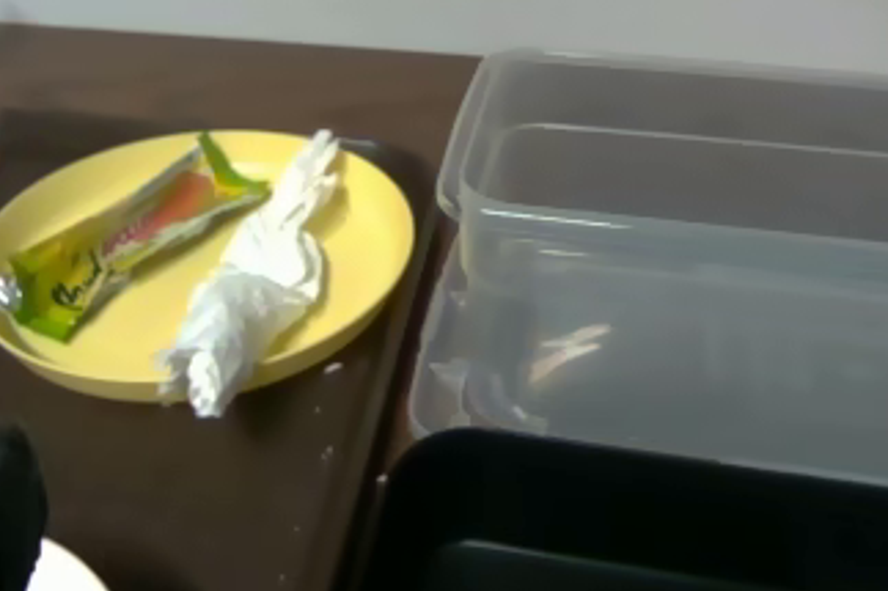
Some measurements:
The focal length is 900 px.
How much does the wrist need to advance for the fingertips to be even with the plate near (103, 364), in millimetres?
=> ~207 mm
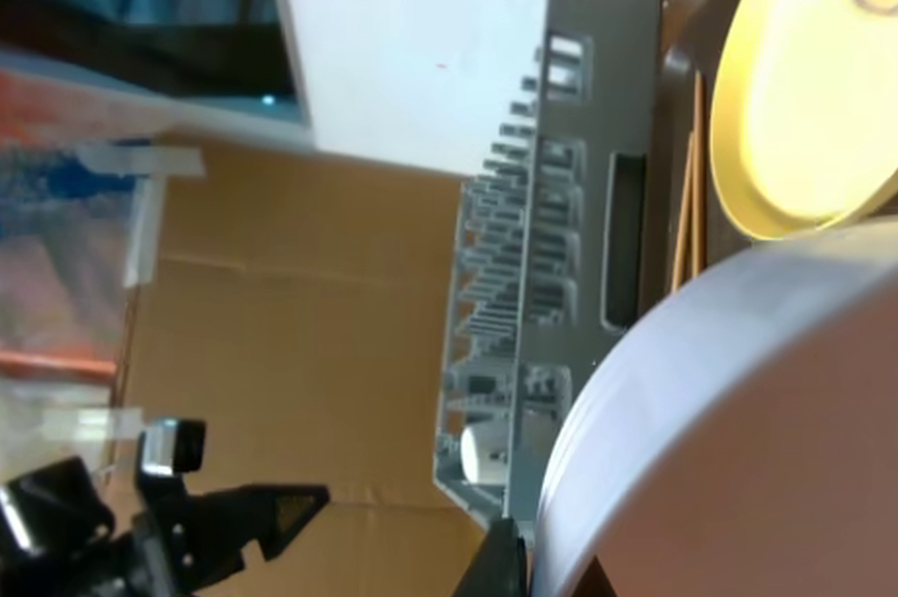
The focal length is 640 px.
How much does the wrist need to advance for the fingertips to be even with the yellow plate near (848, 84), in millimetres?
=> ~246 mm
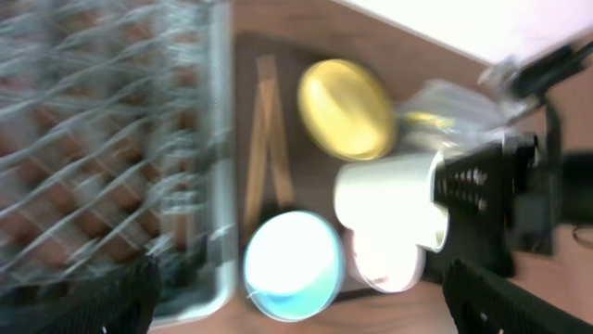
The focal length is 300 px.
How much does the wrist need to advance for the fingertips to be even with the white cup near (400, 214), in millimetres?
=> ~158 mm
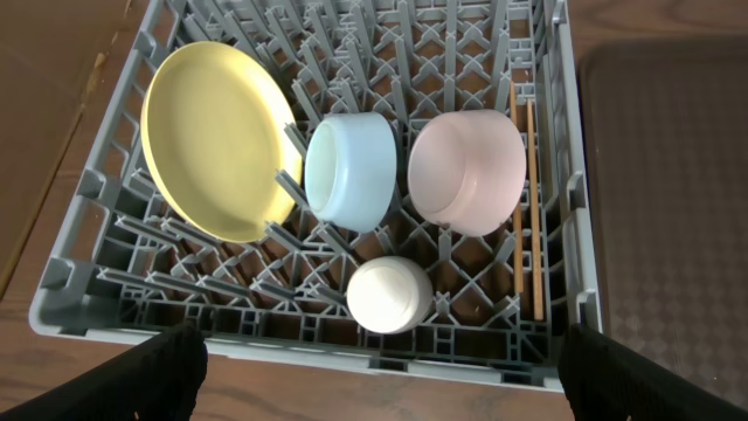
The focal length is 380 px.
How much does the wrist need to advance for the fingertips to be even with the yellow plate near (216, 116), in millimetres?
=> ~290 mm
